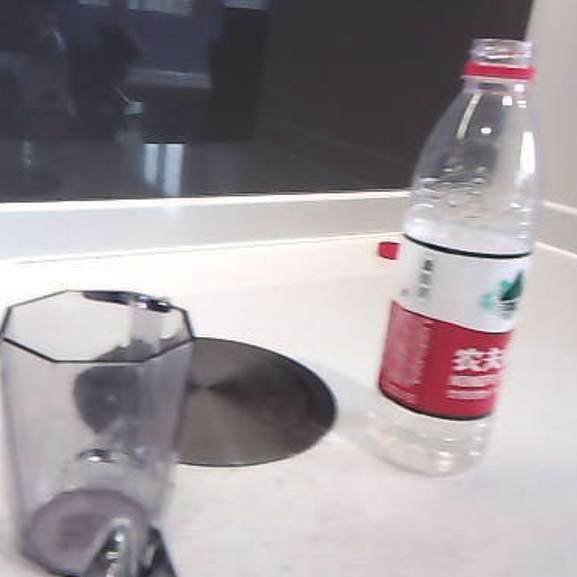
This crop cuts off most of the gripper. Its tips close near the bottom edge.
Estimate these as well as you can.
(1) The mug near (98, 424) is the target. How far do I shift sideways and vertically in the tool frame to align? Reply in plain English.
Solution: The alignment correction needed for the mug near (98, 424) in the gripper's frame is 3.3 centimeters left and 10.1 centimeters down.
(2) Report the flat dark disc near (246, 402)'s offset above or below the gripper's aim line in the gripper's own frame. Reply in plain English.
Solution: The TCP, moving up or down in the gripper's own frame to center on the flat dark disc near (246, 402), needs to go 20.8 centimeters down.
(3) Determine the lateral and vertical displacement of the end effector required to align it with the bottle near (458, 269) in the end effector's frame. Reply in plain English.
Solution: Aligning the claw with the bottle near (458, 269) in the end effector's frame takes 13.3 centimeters right and 9.0 centimeters down.
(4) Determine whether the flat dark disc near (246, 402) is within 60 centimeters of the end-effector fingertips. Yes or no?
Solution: yes
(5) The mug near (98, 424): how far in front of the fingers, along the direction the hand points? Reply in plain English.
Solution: Along the gripper's pointing direction, the mug near (98, 424) lies ahead of the fingertips by 14.1 centimeters.
